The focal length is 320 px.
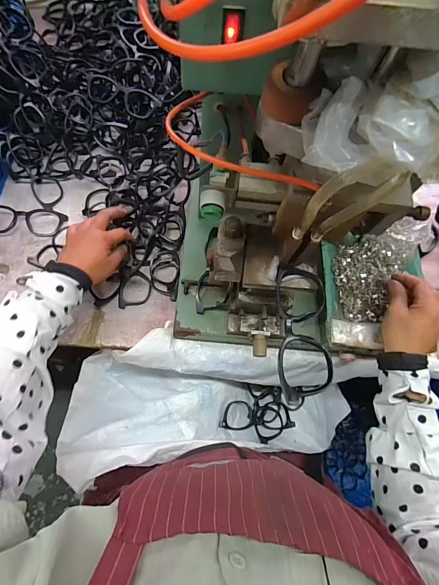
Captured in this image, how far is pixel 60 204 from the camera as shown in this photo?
54.4 cm

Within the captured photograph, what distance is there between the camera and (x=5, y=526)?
0.22 meters

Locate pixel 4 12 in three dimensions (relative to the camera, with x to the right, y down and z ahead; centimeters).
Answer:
(-35.0, -45.6, 47.7)

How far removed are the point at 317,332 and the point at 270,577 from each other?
297mm

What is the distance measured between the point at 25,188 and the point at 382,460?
681 millimetres

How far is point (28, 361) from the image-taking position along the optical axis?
0.33m

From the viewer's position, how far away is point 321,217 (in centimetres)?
25.1

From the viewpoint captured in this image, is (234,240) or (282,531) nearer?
(282,531)

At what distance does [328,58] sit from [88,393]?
549 mm

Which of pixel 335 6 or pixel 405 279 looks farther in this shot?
pixel 405 279

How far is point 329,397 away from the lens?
767 millimetres

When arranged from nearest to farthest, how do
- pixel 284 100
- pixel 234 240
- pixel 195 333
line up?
pixel 284 100
pixel 234 240
pixel 195 333

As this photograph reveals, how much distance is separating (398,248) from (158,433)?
45.7cm

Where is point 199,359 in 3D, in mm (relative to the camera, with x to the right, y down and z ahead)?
(-32, 101, 482)

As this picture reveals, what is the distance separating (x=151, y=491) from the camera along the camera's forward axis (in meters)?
0.28

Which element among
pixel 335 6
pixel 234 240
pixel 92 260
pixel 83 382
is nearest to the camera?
pixel 335 6

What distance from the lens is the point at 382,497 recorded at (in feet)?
1.28

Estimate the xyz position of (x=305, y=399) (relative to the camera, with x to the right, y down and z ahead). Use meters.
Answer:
(0.166, 0.208, 0.637)

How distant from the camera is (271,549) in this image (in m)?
0.25

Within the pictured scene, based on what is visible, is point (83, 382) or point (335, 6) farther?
point (83, 382)

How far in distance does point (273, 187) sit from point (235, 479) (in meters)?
0.27

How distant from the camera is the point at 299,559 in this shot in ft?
0.80

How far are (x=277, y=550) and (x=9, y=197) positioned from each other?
2.046 feet
